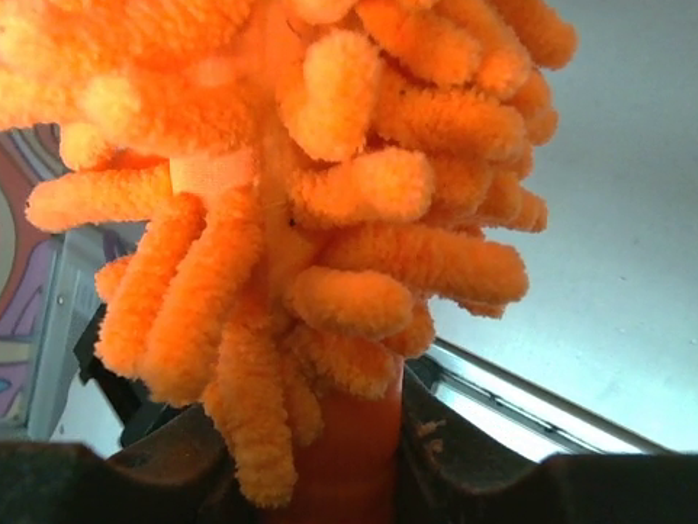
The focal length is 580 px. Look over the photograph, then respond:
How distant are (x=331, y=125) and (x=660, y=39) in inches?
10.58

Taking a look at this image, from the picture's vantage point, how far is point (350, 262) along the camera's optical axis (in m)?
0.078

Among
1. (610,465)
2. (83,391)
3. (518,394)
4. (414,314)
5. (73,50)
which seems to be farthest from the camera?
(518,394)

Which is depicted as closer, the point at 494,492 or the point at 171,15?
the point at 494,492

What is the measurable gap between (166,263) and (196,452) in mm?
27

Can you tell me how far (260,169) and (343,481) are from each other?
1.94 inches

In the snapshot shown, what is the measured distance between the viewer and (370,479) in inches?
3.52

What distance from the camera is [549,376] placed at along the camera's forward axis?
0.989 feet

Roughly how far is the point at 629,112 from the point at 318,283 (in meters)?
0.260

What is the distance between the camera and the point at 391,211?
7.1cm

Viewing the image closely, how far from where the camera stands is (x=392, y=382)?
0.290 feet

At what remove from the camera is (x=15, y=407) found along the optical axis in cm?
58.6

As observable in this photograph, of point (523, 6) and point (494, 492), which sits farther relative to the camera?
point (523, 6)

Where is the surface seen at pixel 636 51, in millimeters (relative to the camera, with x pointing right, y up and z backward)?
(137, 100, -281)

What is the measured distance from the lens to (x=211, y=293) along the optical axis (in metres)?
0.069

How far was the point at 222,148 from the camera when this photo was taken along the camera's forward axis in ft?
0.231

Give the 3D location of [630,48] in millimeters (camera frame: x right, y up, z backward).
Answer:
(135, 102, -283)

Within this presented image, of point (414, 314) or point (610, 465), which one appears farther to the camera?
point (414, 314)

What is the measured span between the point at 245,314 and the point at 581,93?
10.61 inches

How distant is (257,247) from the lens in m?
0.074

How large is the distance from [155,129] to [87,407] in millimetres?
261

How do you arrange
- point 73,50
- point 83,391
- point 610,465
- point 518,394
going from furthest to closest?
point 518,394 > point 83,391 > point 73,50 > point 610,465

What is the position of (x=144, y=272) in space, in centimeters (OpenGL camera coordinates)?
(-2.6, -0.1, -7.3)
